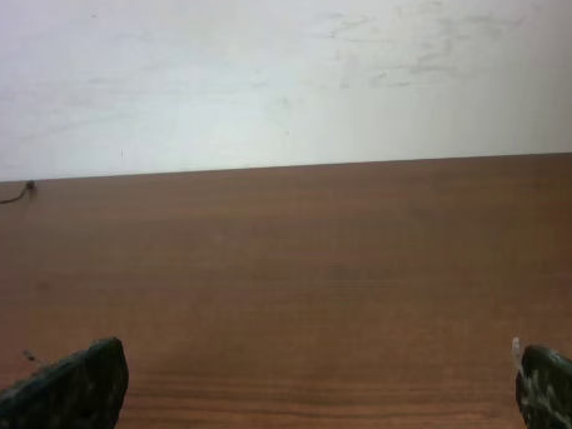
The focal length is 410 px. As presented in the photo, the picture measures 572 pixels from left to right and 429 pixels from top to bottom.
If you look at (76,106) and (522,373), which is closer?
(522,373)

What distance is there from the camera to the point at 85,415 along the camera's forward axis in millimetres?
85

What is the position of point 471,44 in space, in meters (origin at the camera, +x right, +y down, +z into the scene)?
(0.247, -0.227, 0.516)

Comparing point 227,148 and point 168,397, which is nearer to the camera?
point 168,397

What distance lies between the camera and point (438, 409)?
25.6cm

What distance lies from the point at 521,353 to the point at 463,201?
0.771 ft

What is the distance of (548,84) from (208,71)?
47.5 centimetres

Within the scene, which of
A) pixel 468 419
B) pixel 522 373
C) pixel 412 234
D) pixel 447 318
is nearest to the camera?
pixel 522 373

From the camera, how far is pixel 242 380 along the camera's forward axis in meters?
0.299

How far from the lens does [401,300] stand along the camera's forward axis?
13.70 inches

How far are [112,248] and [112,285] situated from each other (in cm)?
7.5

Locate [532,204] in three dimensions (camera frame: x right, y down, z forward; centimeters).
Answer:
(29.4, -1.2, 45.6)

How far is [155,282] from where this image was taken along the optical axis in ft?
1.372

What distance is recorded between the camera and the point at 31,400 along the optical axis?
2.75 inches

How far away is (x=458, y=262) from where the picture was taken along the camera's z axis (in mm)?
384

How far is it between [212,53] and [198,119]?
9.9 centimetres

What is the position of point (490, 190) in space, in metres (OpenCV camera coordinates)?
(0.263, -0.031, 0.498)

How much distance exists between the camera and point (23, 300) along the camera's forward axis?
1.370 feet

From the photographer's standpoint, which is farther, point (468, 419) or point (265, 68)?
point (265, 68)

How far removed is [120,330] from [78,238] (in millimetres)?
200

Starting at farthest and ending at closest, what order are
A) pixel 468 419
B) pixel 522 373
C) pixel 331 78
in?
pixel 331 78, pixel 468 419, pixel 522 373

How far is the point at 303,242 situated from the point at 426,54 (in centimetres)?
31.1

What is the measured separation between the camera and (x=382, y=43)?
0.530 m
